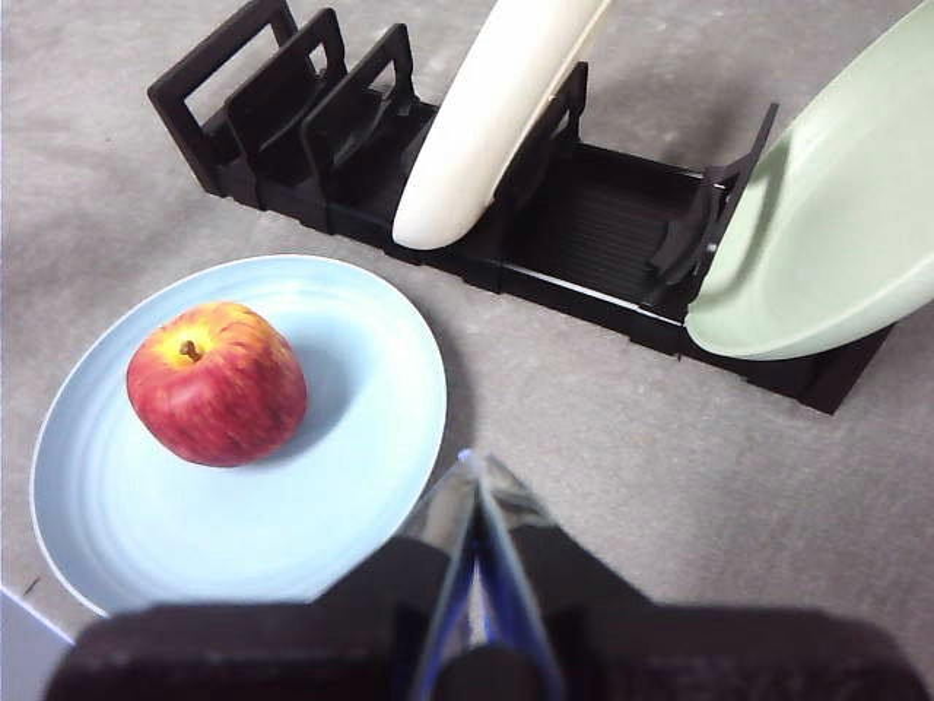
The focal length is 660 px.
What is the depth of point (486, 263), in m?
0.356
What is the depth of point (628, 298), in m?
0.355
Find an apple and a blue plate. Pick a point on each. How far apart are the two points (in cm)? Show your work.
Apple: at (215, 380), depth ≈ 27.6 cm
Blue plate: at (140, 526), depth ≈ 31.0 cm
Difference in the image plane ≈ 8.5 cm
Depth difference = 31.0 − 27.6 = 3.4 cm
Straight-line distance = √(difference in the image plane² + depth difference²) = √(8.5² + 3.4²) = 9.2 cm
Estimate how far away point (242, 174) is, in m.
0.410
